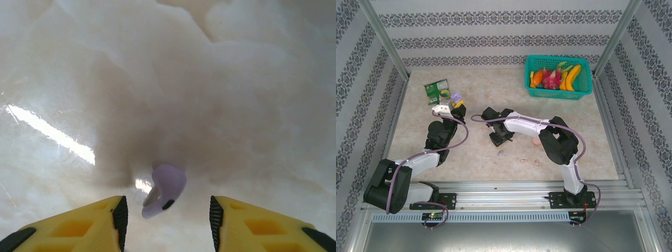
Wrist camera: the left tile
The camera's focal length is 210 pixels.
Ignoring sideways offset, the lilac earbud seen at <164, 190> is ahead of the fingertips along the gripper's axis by 1.2 centimetres.
